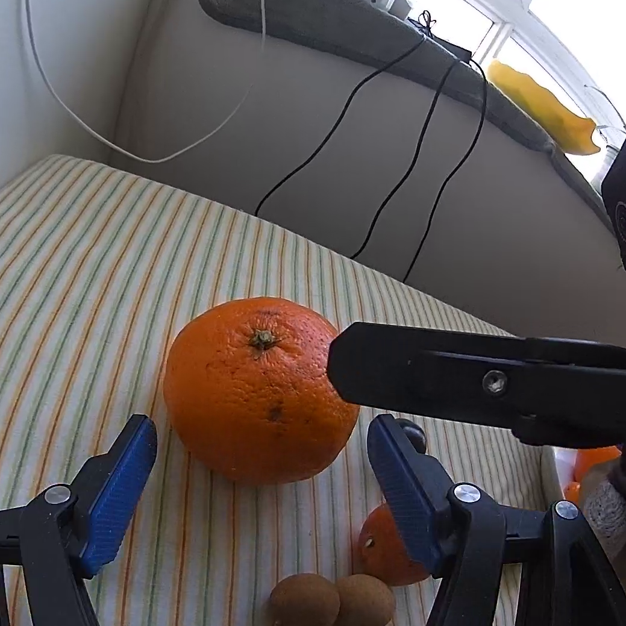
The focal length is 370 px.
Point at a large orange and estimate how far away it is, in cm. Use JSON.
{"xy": [254, 405], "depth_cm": 10.6}
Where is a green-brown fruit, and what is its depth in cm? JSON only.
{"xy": [304, 603], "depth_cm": 9.4}
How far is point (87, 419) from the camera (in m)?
0.126
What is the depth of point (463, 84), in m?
0.278
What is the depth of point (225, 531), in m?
0.119
